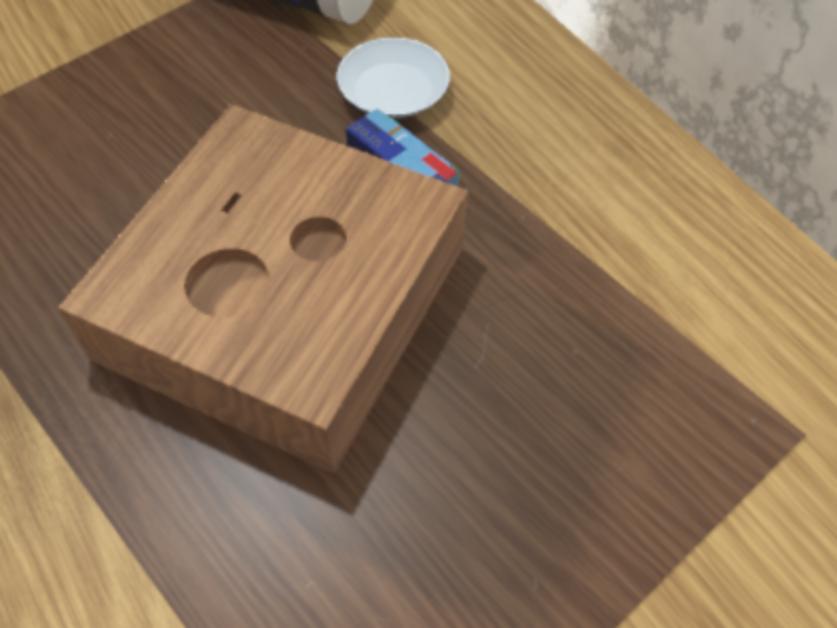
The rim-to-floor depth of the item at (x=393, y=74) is 0.01 metres.
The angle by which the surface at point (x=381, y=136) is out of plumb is 89 deg.
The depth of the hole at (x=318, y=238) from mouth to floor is 0.01 metres.
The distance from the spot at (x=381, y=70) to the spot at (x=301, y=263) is 0.19 metres.
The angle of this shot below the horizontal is 56 deg.
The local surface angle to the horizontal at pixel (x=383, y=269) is 0 deg.
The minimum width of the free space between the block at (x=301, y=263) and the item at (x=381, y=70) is 0.06 metres.
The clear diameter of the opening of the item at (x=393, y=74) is 0.07 metres.
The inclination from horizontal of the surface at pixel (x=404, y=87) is 0 deg.
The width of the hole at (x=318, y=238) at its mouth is 0.03 metres.
